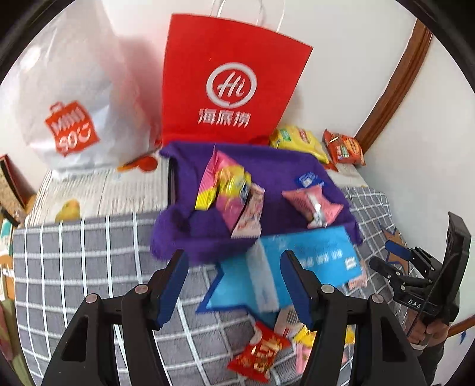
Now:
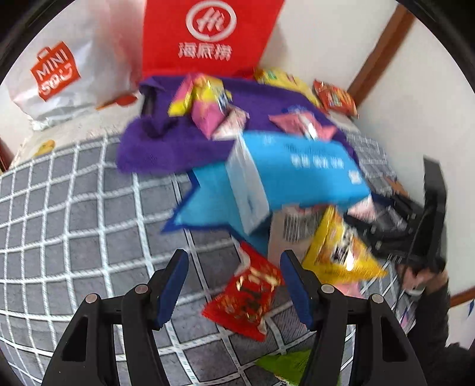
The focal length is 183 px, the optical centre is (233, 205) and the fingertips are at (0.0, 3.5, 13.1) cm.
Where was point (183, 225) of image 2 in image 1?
[212, 307]
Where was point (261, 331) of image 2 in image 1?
[266, 377]
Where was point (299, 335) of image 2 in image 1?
[292, 378]
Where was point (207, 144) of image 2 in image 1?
[230, 242]
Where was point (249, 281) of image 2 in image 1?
[260, 349]
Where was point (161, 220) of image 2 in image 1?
[195, 303]
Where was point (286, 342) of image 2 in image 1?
[282, 382]
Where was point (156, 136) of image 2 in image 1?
[184, 224]
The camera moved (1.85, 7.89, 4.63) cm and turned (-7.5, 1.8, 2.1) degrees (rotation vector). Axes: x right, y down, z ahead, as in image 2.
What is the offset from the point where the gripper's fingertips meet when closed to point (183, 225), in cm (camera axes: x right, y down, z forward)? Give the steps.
Match in image 1: (212, 307)
Lens distortion: too large to triangulate
Depth by eye ≈ 16.2 cm
Right of the camera ≈ -4.6 cm
Down from the camera ≈ 1.8 cm
Offset = (right, down, depth) − fingertips = (-4.6, 1.8, 16.2) − (0.0, 3.5, 13.1) = (-4.6, -1.7, 3.1) cm
Would closing now pinch that exact spot? no
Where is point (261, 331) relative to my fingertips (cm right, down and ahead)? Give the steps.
Match in image 1: (266, 377)
Lens distortion: too large to triangulate
Depth by eye ≈ 12.0 cm
Right of the camera ≈ 2.2 cm
Down from the camera ≈ 10.0 cm
Offset = (right, down, depth) − fingertips = (2.2, 10.0, 12.0) − (0.0, 3.5, 13.1) = (2.2, 6.5, -1.1) cm
Would closing now pinch that exact spot? no
